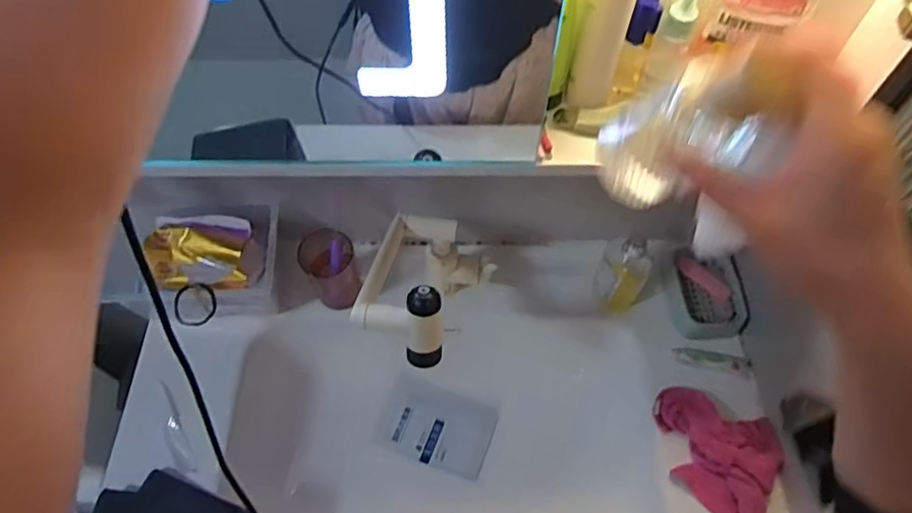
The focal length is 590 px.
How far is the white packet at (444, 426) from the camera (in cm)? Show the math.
Endpoints: (385, 405), (489, 447)
Actual size: about 16.2 cm
Size in pixels = sqrt((489 - 385)^2 + (447 - 405)^2) = 112 px
Depth = focal length * actual size / size in pixels = 590 * 16.2 / 112 = 85.3 cm
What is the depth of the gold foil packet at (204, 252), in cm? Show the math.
Endpoints: (144, 253), (265, 252)
Actual size: about 14.9 cm
Size in pixels = sqrt((265 - 144)^2 + (253 - 252)^2) = 121 px
Depth = focal length * actual size / size in pixels = 590 * 14.9 / 121 = 72.7 cm
